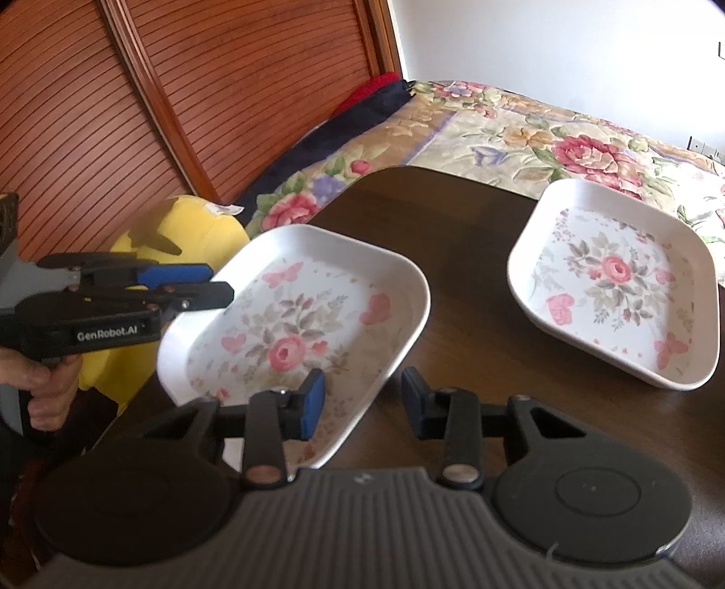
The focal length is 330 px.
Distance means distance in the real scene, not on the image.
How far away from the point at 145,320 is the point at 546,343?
20.9cm

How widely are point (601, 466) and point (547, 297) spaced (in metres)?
0.144

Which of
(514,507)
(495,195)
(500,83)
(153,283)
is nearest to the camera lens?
(514,507)

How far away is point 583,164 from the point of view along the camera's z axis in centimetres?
65.2

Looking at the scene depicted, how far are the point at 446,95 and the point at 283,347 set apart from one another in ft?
3.419

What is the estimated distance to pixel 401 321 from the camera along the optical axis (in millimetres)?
187

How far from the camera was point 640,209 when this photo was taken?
18.3cm

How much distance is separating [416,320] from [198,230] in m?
0.408

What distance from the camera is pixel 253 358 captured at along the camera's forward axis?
0.193 m

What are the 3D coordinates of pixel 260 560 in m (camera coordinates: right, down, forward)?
(-0.015, 0.037, 0.036)

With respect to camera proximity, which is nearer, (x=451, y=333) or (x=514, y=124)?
(x=451, y=333)

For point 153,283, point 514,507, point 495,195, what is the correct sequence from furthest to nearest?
point 495,195
point 153,283
point 514,507

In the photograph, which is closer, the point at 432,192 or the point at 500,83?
the point at 432,192

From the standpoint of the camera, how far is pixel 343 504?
0.049m

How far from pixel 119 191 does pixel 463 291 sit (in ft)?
2.200

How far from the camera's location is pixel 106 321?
0.123 m

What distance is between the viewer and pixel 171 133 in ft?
1.735

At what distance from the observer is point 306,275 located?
0.226m

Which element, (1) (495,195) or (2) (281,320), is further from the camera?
(1) (495,195)

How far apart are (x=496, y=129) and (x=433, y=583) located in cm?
97.7

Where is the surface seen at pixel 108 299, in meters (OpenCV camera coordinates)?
(-0.132, 0.000, 0.137)

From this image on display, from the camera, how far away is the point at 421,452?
0.145 m

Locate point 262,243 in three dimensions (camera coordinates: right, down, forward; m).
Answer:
(-0.075, -0.041, 0.236)
